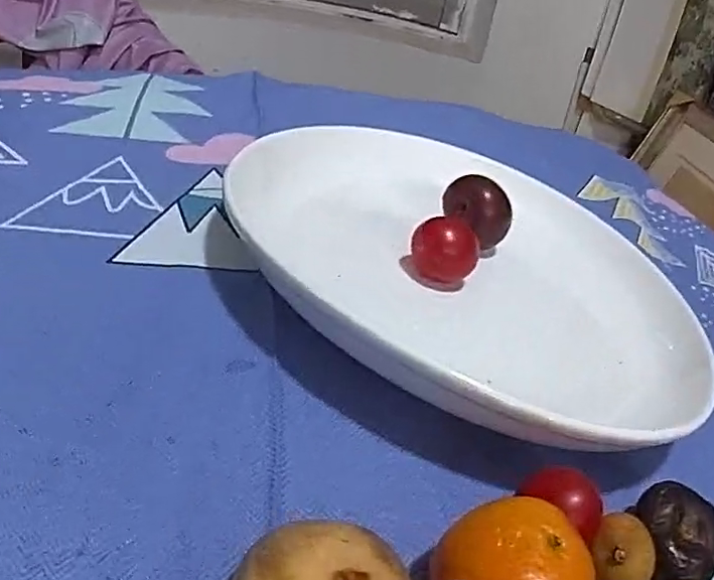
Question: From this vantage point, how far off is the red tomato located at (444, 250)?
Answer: Approximately 28.5 cm.

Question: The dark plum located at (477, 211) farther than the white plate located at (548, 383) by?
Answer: 6.2 cm.

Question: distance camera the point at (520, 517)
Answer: Around 14.9 cm.

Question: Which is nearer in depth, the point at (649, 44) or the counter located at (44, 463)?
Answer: The counter located at (44, 463) is closer.

